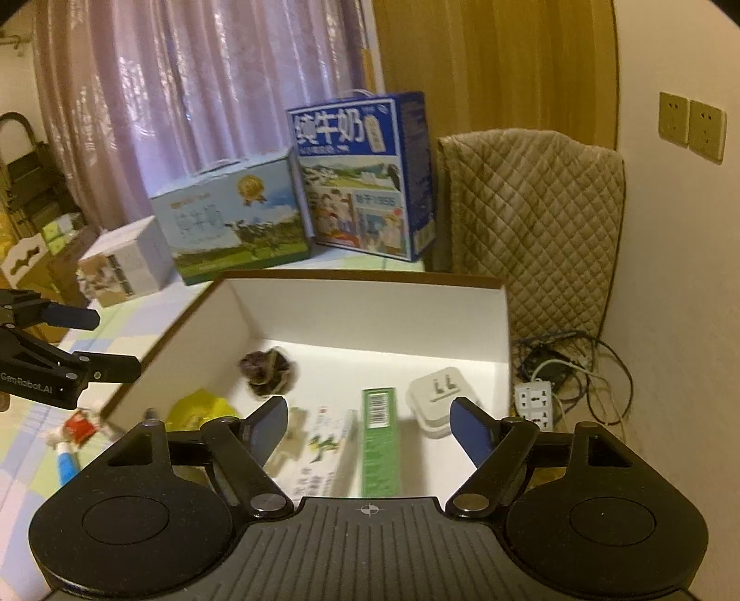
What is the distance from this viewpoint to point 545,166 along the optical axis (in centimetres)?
56.3

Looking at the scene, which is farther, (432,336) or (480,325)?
(432,336)

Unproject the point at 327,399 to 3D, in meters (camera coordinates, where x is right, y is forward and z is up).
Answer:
(-0.048, 0.389, -0.093)

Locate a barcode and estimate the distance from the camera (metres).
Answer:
(379, 409), 0.299 metres

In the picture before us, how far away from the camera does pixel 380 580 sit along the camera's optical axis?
4.0 centimetres

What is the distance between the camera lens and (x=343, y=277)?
37.5cm

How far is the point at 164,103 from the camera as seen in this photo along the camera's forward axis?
116.2cm

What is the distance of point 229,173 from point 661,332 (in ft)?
2.884

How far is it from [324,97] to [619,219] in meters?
1.197

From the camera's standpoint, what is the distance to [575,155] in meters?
0.543

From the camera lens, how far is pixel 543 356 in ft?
2.542

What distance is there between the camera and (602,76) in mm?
460

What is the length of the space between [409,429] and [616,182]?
666 mm

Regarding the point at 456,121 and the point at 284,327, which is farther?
the point at 456,121

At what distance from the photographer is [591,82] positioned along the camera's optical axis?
47.6cm

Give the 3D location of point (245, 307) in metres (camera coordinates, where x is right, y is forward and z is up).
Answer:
(-0.168, 0.454, 0.015)

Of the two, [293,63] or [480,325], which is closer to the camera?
[480,325]

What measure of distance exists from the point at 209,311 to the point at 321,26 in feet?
4.303
